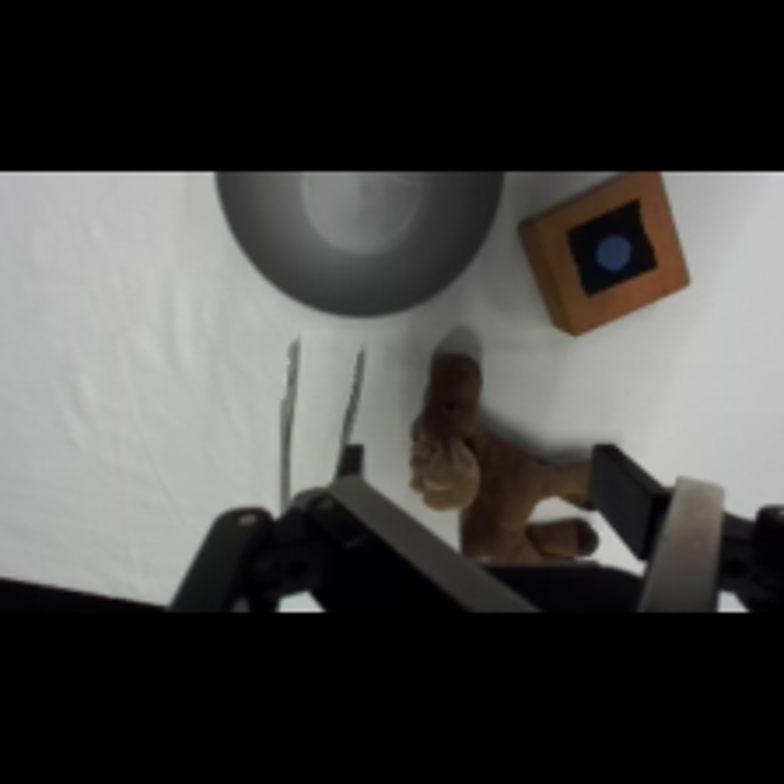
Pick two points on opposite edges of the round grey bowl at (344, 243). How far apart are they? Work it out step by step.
Real size: about 15.0 cm
Edge pixels: (243, 245), (477, 245)
Size in the image = 477 - 243 = 234 px
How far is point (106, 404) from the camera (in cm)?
35.9
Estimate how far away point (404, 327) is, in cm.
33.9
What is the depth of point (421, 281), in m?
0.29
